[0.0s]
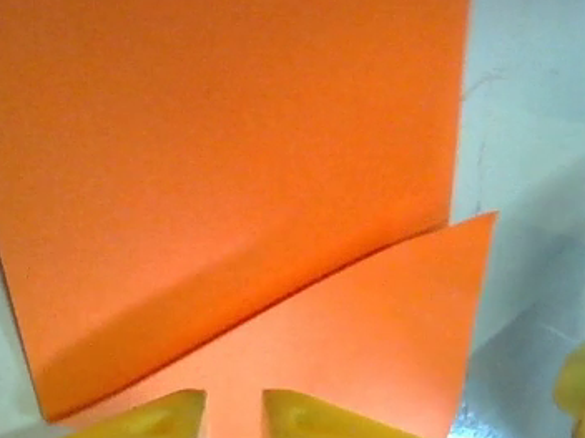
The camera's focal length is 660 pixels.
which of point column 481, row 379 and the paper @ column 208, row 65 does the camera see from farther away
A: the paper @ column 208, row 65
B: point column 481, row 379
B
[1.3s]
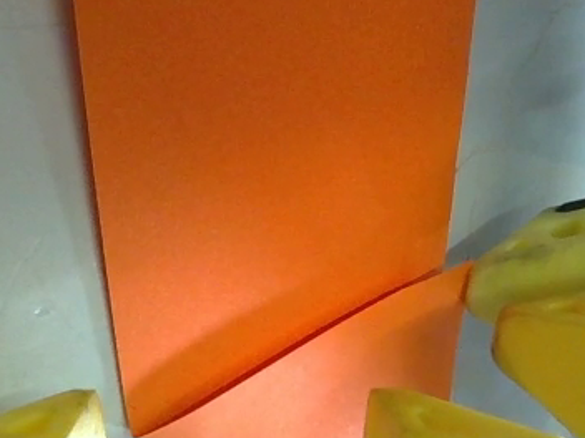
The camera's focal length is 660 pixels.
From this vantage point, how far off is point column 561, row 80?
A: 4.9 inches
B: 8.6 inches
B
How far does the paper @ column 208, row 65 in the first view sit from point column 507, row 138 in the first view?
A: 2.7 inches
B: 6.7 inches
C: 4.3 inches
C
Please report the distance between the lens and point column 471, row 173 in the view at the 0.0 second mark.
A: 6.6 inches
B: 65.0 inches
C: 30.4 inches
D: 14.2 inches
A
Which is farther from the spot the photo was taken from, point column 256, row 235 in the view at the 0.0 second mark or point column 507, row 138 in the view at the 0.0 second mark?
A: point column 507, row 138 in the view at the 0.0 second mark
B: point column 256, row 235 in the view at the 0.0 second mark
A
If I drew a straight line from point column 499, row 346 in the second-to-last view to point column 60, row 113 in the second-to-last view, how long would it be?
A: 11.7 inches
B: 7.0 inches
B
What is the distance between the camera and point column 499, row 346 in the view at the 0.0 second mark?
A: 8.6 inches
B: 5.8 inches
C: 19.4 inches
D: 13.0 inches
A
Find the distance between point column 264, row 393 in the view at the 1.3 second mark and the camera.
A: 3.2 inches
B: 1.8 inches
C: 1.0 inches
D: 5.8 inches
D
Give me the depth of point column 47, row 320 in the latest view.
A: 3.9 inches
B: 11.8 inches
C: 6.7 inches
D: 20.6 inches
A
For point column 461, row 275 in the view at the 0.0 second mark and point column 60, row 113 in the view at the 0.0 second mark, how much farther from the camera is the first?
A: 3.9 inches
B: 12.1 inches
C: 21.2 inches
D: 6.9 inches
A
